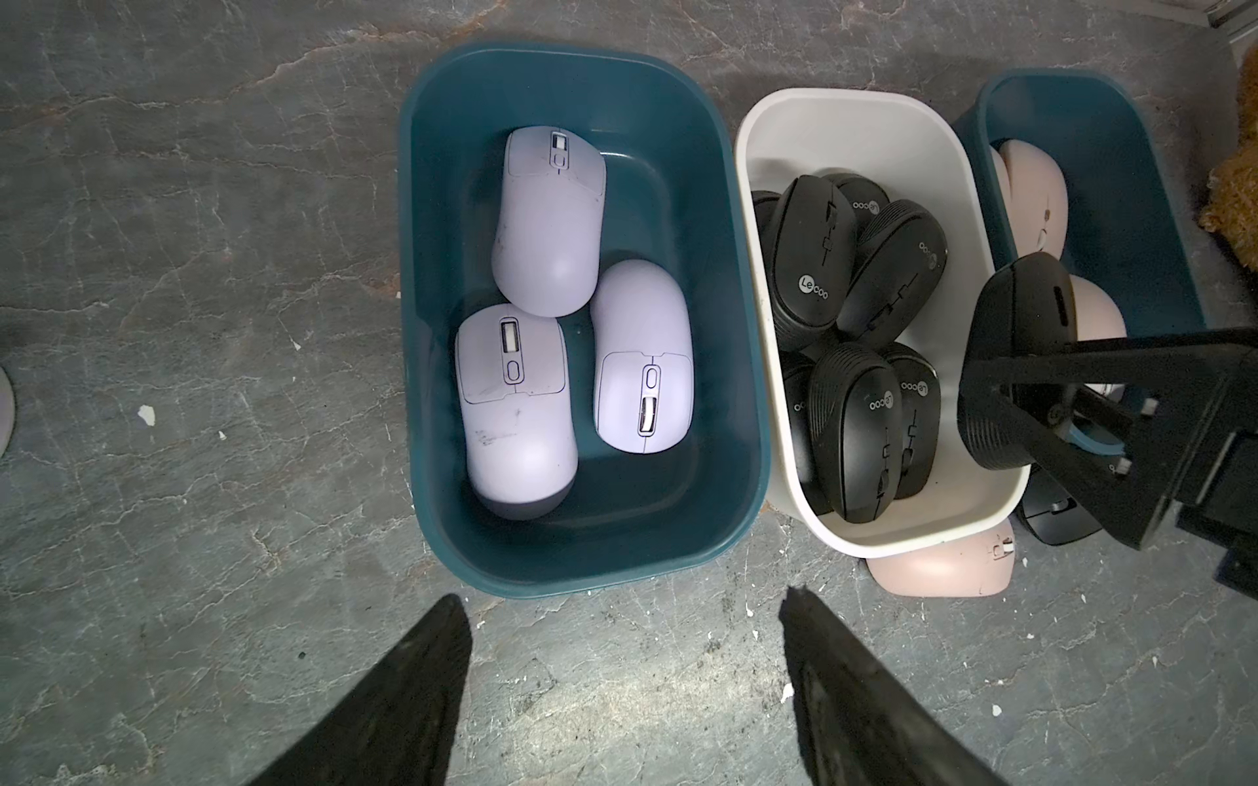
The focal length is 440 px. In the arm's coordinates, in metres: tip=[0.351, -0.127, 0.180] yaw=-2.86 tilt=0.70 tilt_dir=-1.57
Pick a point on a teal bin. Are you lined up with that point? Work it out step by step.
Teal bin: pixel (652, 514)
Spot straight below the gripper: (564, 529)
Offset right in the image ≈ 0.052 m
Offset up in the image ≈ 0.007 m
Image right, in the arm's axes = (cos(yaw), sin(yaw)) = (cos(-2.86), sin(-2.86)) = (-0.961, -0.278)
Image up, in the arm's axes = (-sin(yaw), cos(yaw)) = (0.278, -0.961)
Move = offset right × image right + offset up × image up = 0.052 × (-0.961, -0.278) + 0.007 × (0.278, -0.961) = (-0.048, -0.021) m
Target = tip + move = (0.351, -0.127) + (-0.048, -0.021) = (0.303, -0.148) m
Distance to move = √((-0.048)² + (-0.021)²) = 0.052 m
Lined up (within 0.02 m)? 0.052 ≥ 0.02, so no
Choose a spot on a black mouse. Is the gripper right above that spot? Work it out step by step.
Black mouse: pixel (854, 386)
Spot straight below the gripper: (564, 529)
Offset right in the image ≈ 0.148 m
Offset up in the image ≈ 0.073 m
Image right, in the arm's axes = (cos(yaw), sin(yaw)) = (cos(-2.86), sin(-2.86)) = (-0.961, -0.278)
Image up, in the arm's axes = (-sin(yaw), cos(yaw)) = (0.278, -0.961)
Move = offset right × image right + offset up × image up = 0.148 × (-0.961, -0.278) + 0.073 × (0.278, -0.961) = (-0.122, -0.111) m
Target = tip + move = (0.351, -0.127) + (-0.122, -0.111) = (0.229, -0.238) m
Distance to move = √((-0.122)² + (-0.111)²) = 0.165 m
Lined up (within 0.02 m)? 0.165 ≥ 0.02, so no
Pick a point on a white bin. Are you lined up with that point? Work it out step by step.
White bin: pixel (810, 132)
Spot straight below the gripper: (564, 529)
Offset right in the image ≈ 0.146 m
Offset up in the image ≈ 0.229 m
Image right, in the arm's axes = (cos(yaw), sin(yaw)) = (cos(-2.86), sin(-2.86)) = (-0.961, -0.278)
Image up, in the arm's axes = (-sin(yaw), cos(yaw)) = (0.278, -0.961)
Move = offset right × image right + offset up × image up = 0.146 × (-0.961, -0.278) + 0.229 × (0.278, -0.961) = (-0.077, -0.261) m
Target = tip + move = (0.351, -0.127) + (-0.077, -0.261) = (0.274, -0.388) m
Distance to move = √((-0.077)² + (-0.261)²) = 0.272 m
Lined up (within 0.02 m)? 0.272 ≥ 0.02, so no
